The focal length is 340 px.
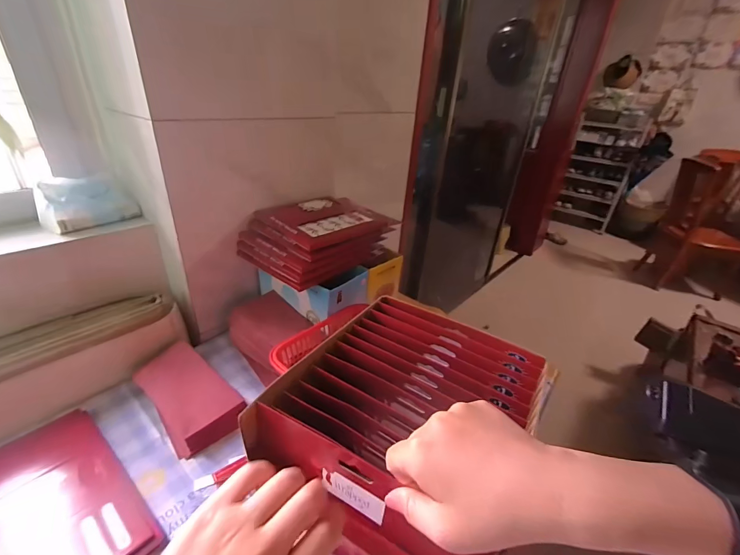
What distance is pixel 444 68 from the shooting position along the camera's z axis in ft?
4.35

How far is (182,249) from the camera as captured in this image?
1.964 feet

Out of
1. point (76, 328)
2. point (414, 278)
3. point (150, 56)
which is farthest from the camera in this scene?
point (414, 278)

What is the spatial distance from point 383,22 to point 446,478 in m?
1.15

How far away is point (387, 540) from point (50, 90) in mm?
817

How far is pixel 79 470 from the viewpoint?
1.470ft

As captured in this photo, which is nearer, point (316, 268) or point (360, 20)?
point (316, 268)

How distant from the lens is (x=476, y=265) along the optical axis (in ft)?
8.29

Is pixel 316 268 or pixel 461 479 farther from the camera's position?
pixel 316 268

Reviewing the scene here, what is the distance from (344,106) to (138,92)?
0.69m

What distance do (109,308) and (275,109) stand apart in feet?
1.50

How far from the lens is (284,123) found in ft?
2.16

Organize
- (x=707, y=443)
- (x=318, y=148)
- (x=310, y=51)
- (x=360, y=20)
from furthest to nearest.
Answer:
1. (x=360, y=20)
2. (x=318, y=148)
3. (x=310, y=51)
4. (x=707, y=443)

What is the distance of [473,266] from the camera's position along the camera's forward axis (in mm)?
2526

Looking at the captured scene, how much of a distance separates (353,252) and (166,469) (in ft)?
1.43

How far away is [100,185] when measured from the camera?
0.62 meters

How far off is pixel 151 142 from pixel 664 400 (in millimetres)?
667

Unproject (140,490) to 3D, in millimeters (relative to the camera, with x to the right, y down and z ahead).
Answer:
(-295, 274, 439)

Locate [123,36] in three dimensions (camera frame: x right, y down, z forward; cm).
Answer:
(-33.8, -33.2, 46.8)

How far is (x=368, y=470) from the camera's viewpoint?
0.25 m

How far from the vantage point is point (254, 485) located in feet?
0.74

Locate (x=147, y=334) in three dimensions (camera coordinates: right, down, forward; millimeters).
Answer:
(-386, 98, 590)

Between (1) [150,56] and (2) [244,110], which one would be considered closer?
(1) [150,56]
